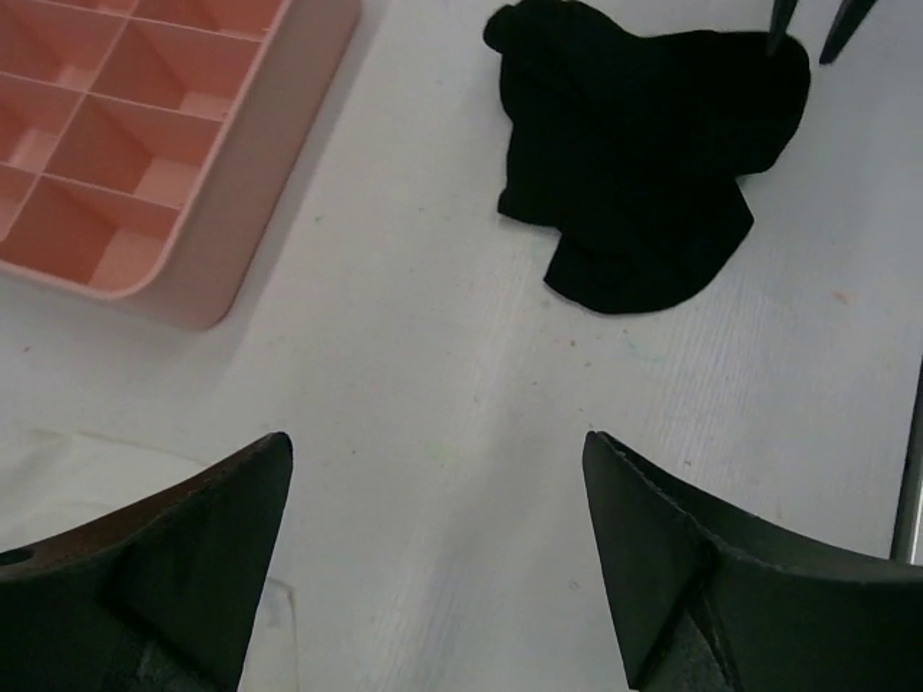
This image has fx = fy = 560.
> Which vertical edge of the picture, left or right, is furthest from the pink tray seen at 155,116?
right
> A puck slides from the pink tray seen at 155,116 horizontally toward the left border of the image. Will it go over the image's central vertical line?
no
